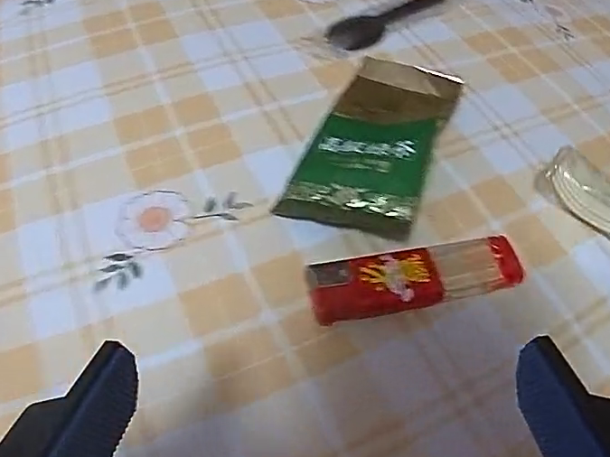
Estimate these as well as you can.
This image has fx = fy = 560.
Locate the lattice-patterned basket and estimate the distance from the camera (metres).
not visible
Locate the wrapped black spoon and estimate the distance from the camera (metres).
[387, 18], 0.33m
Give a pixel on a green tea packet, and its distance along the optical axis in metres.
[369, 163], 0.23m
